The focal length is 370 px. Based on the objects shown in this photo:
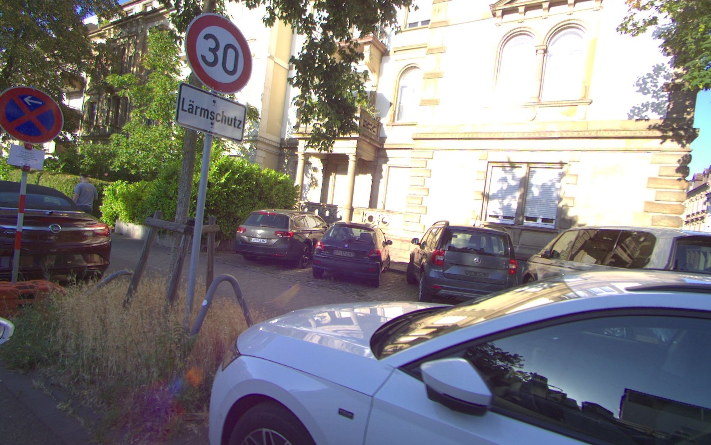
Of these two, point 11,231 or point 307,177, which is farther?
point 307,177

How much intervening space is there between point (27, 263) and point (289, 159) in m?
14.5

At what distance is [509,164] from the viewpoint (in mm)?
11648

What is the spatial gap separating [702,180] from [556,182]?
63715 mm

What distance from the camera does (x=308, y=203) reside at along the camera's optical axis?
15518mm

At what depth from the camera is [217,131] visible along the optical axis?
3.02 metres

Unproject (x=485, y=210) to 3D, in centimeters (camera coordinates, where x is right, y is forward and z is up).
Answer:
(421, 1198, 69)

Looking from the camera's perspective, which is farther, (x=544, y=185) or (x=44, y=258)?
(x=544, y=185)

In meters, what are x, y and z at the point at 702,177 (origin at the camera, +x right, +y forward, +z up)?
(52.22, 55.27, 7.97)

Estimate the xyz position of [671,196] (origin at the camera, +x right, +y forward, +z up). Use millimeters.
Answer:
(8096, 9395, 880)

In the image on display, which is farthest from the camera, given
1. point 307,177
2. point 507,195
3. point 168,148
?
point 307,177

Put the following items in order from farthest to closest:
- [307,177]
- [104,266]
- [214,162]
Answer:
[307,177] > [214,162] > [104,266]

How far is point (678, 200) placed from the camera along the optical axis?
934 centimetres

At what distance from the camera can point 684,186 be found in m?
9.28

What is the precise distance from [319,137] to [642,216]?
9.63 meters

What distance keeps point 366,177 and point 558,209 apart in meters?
7.73

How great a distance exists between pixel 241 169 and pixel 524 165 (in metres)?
8.79

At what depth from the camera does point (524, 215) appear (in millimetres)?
11381

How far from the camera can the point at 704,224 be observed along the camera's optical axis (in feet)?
160

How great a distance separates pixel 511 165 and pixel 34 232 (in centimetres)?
1155

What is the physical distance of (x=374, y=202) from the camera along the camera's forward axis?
15681 millimetres

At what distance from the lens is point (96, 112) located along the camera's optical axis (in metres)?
28.9

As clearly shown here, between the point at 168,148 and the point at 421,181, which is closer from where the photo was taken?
the point at 421,181
